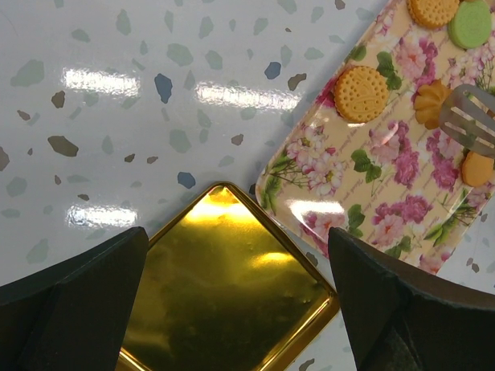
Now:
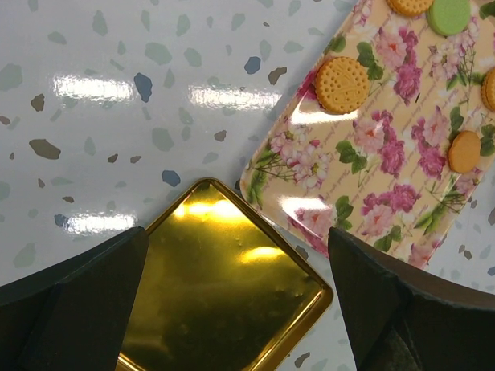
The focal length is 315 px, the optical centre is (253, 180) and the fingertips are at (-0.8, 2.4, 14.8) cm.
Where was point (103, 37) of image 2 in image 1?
[126, 36]
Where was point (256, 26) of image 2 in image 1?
[278, 32]
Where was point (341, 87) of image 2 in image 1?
[360, 97]
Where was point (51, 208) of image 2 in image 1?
[66, 205]
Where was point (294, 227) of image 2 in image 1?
[306, 234]
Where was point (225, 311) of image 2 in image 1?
[233, 315]
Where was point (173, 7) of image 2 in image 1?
[197, 9]
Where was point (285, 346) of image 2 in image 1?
[291, 352]
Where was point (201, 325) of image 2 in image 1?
[208, 328]
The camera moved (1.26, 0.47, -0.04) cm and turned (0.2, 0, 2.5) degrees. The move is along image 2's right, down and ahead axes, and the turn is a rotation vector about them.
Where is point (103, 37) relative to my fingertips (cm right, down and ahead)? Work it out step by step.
Match in image 1: (126, 36)
Lens distortion: small
Without the rotation = (126, 36) rotated by (-0.2, 0, -2.5) degrees = (120, 43)
Shift in x = 120 - 103 = 17 px
Pixels from centre = 120 - 253 = -133 px
Depth = (focal length × move right - pixels from centre × move ahead) / shift = (315 × 1.26 - (-133) × (-0.04)) / 17 = (396.9 - 5.32) / 17 = 391.58 / 17 = 23.0 cm
Right of the camera ≈ -11.2 cm
Down from the camera ≈ -10.7 cm
From the fingertips = (right, down, depth) - fingertips = (-11.2, -10.7, 23.0) - (-0.8, 2.4, 14.8) = (-10.4, -13.1, 8.2) cm
Is that point where the fingertips would close? no
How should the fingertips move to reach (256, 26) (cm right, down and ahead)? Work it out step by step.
Match in image 1: (278, 32)
Lens distortion: small
Without the rotation = (278, 32) rotated by (-0.2, 0, -2.5) degrees = (272, 32)
Shift in x = 272 - 256 = 16 px
Pixels from centre = 272 - 253 = 19 px
Depth = (focal length × move right - pixels from centre × move ahead) / shift = (315 × 1.26 - 19 × (-0.04)) / 16 = (396.9 - (-0.76)) / 16 = 397.66 / 16 = 24.9 cm
Right of the camera = (x - centre x) × depth / focal length = (256 - 253) × 24.9 / 315 = 0.2 cm
Down from the camera = (y - centre y) × depth / focal length = (26 - 180) × 24.9 / 315 = -12.2 cm
From the fingertips = (right, down, depth) - fingertips = (0.2, -12.2, 24.9) - (-0.8, 2.4, 14.8) = (1.0, -14.6, 10.1) cm
Is that point where the fingertips would close? no
